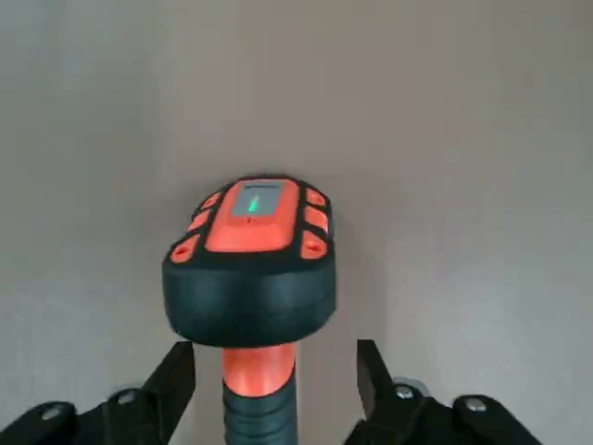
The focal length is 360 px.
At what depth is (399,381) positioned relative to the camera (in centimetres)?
20.4

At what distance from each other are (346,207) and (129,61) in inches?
5.88

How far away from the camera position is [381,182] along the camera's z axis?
0.201 meters

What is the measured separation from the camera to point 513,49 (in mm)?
197

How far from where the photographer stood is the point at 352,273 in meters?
0.203

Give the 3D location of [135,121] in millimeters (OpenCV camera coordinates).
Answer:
(-93, -58, 204)

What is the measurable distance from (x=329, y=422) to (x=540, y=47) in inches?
9.52

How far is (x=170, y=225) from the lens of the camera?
0.205m

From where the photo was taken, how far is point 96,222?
0.206 meters

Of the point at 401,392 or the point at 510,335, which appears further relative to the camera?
the point at 510,335

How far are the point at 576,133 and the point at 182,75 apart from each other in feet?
0.731

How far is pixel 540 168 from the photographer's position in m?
0.199

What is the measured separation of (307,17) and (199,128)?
87mm

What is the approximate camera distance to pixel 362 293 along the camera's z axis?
8.00 inches

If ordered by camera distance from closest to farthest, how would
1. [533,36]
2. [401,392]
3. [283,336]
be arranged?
[401,392] < [283,336] < [533,36]

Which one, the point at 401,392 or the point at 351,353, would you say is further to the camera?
the point at 351,353

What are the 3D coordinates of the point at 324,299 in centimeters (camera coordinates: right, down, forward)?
(1.0, 2.7, 13.0)

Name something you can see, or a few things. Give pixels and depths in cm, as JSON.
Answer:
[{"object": "barcode scanner", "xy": [252, 269], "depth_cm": 12.3}]
